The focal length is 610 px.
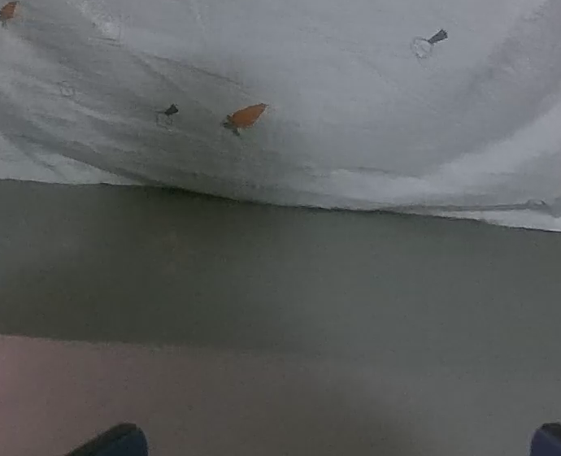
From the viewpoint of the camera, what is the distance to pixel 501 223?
2.947ft

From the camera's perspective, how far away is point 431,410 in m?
0.514

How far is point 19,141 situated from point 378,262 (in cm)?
66.8

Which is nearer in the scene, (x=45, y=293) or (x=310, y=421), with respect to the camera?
(x=310, y=421)

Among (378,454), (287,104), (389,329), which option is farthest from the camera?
(287,104)

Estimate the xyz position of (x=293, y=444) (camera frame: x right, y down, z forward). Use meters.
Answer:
(0.009, 0.178, 0.476)

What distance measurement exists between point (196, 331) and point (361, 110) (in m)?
0.401

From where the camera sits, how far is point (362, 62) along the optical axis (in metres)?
0.812

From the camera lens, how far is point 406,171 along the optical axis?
0.880 m

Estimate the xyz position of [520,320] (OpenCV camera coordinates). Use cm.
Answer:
(27.7, 10.6, 65.2)

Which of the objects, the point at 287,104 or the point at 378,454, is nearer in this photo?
the point at 378,454

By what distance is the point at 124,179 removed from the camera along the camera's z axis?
981 millimetres

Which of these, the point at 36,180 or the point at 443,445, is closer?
the point at 443,445

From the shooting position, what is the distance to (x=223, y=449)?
46.9 cm

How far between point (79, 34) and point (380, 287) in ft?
1.994

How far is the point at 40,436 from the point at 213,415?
0.511 feet

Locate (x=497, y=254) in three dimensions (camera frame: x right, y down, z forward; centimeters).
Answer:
(30.5, 3.5, 81.1)

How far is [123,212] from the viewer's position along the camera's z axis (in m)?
0.914

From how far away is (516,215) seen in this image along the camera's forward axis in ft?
2.911

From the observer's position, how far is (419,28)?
775 millimetres

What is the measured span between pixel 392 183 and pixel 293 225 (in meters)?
0.162

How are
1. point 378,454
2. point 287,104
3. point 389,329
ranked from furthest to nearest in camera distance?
1. point 287,104
2. point 389,329
3. point 378,454

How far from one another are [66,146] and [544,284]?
78.3 cm
